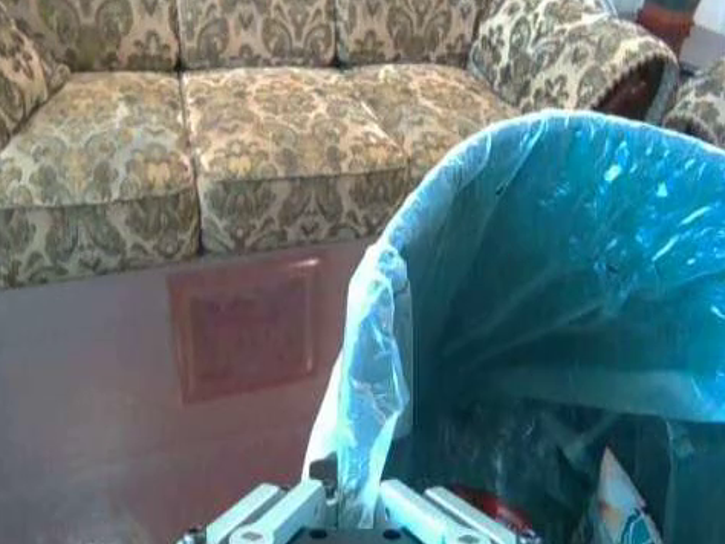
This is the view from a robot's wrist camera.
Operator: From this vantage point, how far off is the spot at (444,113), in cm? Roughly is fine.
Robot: 151 centimetres.
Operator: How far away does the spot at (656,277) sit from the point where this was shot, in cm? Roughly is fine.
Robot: 27 centimetres.
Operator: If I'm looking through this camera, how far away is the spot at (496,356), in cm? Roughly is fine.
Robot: 32 centimetres.
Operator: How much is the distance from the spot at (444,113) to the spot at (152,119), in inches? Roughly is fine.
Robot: 32 inches.
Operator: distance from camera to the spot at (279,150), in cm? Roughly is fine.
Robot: 122 centimetres.
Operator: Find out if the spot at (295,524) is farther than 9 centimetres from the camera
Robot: Yes.
